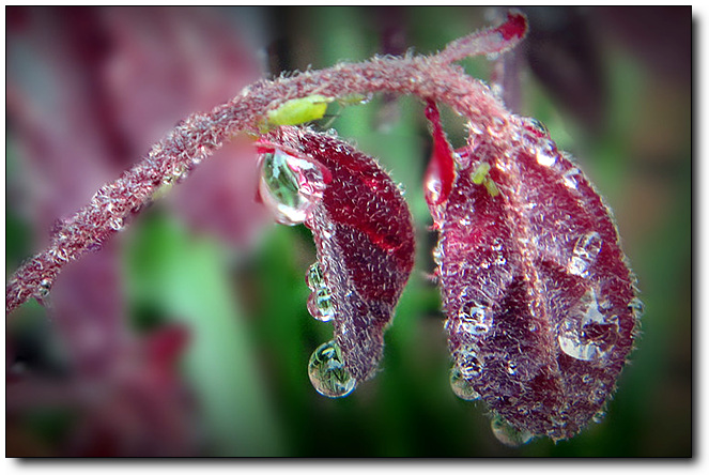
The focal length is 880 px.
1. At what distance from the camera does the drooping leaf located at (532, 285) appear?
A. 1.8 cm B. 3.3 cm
B
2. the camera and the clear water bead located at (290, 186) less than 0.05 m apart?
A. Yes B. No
A
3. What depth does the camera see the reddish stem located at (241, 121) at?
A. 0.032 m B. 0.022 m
A
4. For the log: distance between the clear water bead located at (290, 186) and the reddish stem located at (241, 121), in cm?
0.4 cm
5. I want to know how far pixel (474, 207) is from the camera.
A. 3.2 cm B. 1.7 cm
A
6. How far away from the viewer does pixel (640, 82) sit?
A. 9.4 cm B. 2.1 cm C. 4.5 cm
C
